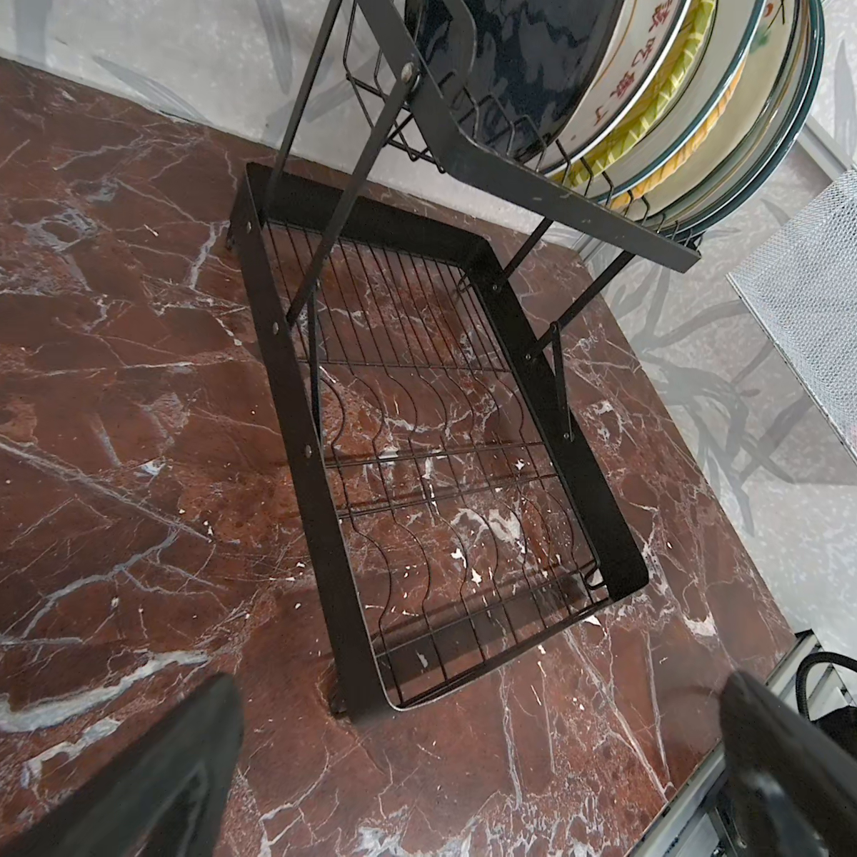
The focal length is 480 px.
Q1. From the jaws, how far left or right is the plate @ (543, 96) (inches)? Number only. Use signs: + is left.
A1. -1.4

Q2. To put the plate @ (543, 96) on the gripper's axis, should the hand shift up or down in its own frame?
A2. up

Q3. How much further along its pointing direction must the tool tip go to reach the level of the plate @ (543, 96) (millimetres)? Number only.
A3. 258

